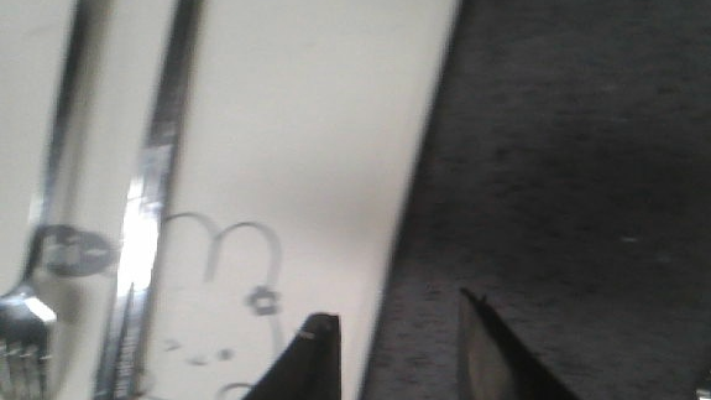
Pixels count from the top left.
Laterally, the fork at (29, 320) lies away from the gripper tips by 5.0 in left.
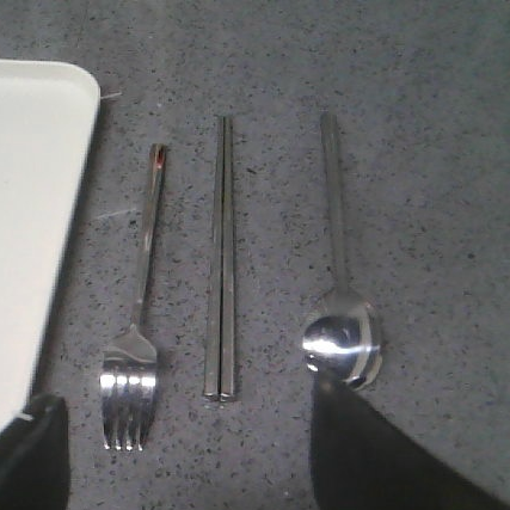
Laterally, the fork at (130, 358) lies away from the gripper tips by 1.1 in left.
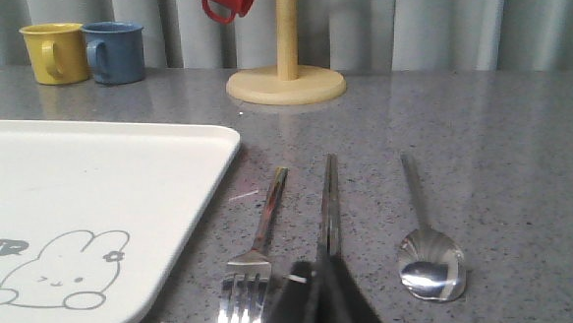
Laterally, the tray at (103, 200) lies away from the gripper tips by 5.9 in left.
